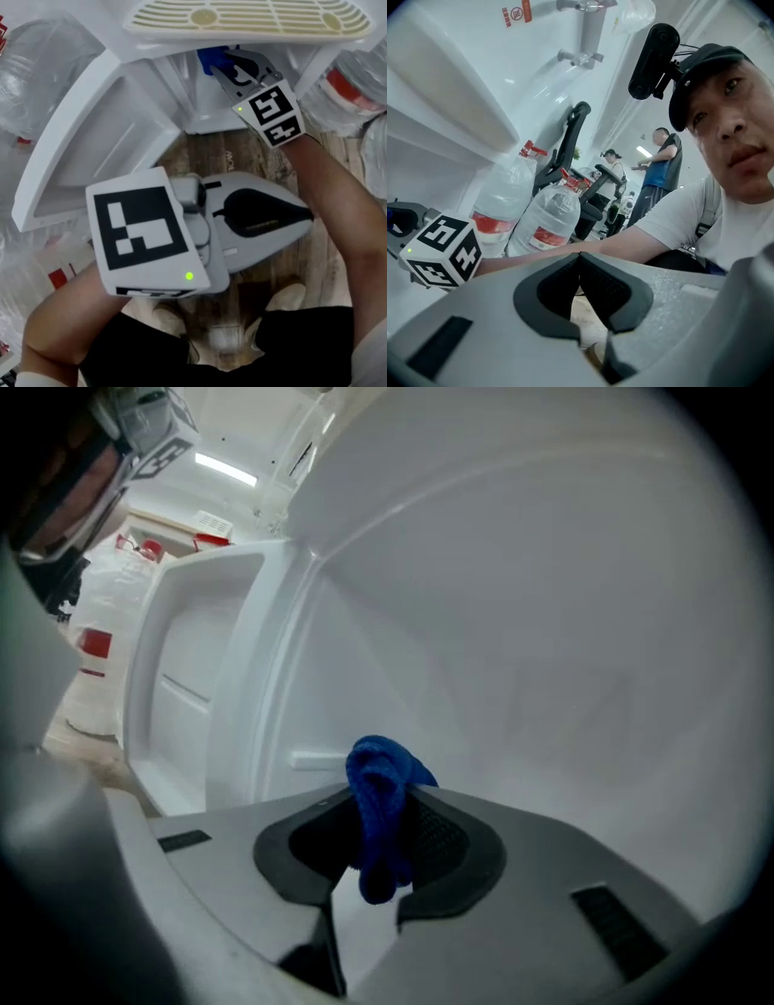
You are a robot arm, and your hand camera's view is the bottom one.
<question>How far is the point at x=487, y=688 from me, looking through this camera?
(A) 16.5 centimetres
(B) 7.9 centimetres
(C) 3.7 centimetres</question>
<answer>(A) 16.5 centimetres</answer>
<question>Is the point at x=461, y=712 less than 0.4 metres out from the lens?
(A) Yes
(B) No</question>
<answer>(A) Yes</answer>
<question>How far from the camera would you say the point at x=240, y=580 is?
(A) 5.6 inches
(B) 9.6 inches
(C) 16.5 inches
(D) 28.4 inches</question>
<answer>(A) 5.6 inches</answer>
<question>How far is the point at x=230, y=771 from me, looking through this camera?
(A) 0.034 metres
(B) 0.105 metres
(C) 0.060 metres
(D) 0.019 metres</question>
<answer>(B) 0.105 metres</answer>
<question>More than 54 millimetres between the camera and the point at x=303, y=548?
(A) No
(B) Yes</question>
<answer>(B) Yes</answer>
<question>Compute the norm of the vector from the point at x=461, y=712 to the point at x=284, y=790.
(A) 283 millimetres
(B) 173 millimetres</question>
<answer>(B) 173 millimetres</answer>
